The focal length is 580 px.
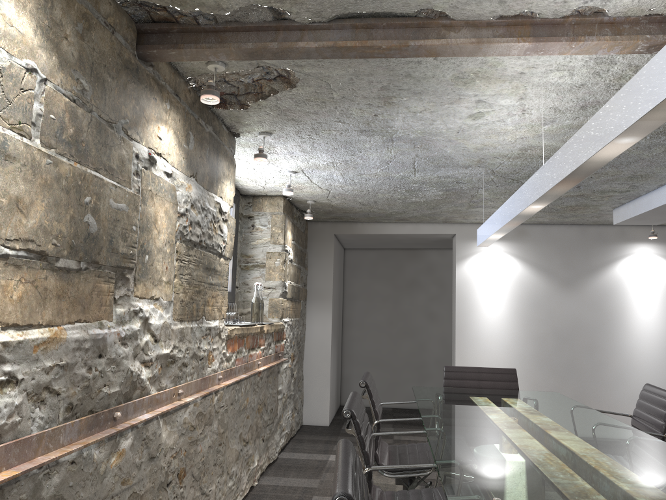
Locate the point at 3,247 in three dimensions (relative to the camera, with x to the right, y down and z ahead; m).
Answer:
(-0.76, -0.01, 1.33)

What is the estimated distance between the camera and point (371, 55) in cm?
201

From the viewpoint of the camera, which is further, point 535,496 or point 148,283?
point 148,283

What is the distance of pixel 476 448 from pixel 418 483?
0.95m

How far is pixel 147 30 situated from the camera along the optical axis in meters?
2.05

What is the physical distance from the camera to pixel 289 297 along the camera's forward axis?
508 cm

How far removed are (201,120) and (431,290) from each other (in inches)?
204

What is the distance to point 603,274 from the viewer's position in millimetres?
5897

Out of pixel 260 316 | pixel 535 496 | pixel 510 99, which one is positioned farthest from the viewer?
pixel 260 316

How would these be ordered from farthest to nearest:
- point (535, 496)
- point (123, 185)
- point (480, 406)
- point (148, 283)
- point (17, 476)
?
point (480, 406), point (148, 283), point (123, 185), point (535, 496), point (17, 476)

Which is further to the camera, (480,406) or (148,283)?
(480,406)

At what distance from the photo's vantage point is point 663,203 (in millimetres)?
4187

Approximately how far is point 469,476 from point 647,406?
1795 mm

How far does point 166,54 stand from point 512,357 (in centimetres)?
488

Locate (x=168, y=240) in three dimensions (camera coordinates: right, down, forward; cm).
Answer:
(-66, -4, 233)

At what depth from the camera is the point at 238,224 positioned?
4752mm

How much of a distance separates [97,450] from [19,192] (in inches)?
33.9

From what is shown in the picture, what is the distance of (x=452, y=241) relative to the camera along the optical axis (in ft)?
22.1

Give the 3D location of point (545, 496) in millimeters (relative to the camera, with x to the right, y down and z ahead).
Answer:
(547, 635, 1487)

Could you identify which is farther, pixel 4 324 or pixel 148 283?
pixel 148 283

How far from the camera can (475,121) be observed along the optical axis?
2.92 m

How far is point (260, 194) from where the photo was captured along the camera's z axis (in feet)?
16.2

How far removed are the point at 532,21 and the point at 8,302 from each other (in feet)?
5.80
